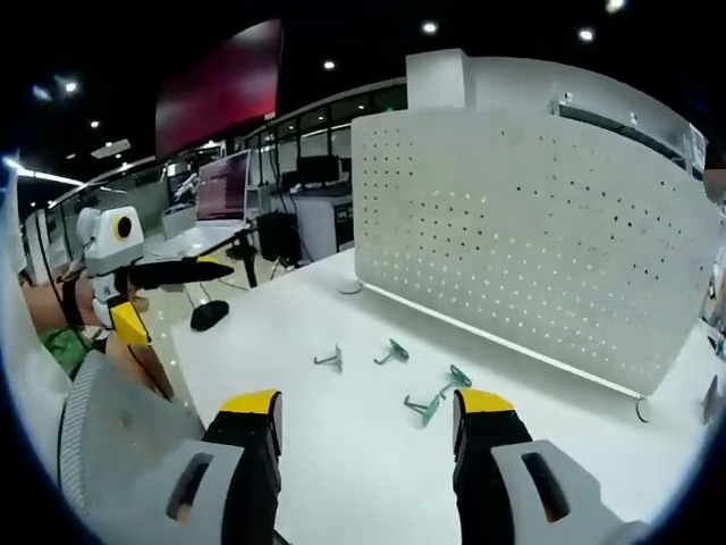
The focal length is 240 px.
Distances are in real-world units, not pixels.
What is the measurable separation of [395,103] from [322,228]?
2.486 metres

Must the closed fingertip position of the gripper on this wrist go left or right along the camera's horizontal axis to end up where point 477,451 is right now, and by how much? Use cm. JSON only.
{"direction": "right", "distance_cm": 2.4}

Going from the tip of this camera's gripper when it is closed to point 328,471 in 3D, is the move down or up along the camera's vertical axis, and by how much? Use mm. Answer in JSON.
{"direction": "down", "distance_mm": 147}

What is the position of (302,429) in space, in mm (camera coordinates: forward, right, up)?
(240, -77, -179)

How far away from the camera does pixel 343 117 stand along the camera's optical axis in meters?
3.665

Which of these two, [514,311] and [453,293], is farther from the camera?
[453,293]

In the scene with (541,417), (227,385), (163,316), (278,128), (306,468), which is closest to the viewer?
(306,468)

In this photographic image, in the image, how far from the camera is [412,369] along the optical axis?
0.330m

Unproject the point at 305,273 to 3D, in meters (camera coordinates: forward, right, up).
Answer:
(0.630, -0.163, 0.020)

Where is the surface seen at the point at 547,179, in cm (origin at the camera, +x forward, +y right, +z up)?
(23.0, 24.0, 13.3)

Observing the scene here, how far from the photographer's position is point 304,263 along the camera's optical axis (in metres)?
2.683

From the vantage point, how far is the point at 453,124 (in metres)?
0.287

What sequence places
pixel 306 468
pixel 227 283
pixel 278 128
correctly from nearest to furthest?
pixel 306 468 → pixel 227 283 → pixel 278 128

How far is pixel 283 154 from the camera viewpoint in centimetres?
477.8

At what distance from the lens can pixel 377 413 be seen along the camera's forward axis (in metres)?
0.264

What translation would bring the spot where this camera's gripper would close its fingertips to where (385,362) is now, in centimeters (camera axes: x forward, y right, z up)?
(21.6, 1.7, -6.8)

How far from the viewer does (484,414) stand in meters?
0.073

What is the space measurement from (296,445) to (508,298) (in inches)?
14.29

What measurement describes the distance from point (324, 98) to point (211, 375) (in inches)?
193.22

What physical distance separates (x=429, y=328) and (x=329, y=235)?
2107 mm

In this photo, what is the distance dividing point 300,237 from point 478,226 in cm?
251.9

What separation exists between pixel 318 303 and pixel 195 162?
5766 millimetres

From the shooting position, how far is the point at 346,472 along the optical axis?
7.56 inches

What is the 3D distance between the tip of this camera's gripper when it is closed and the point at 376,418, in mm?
173

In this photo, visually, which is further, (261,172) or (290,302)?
(261,172)

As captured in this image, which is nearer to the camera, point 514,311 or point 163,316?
point 514,311

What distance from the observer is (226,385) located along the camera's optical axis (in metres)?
0.288
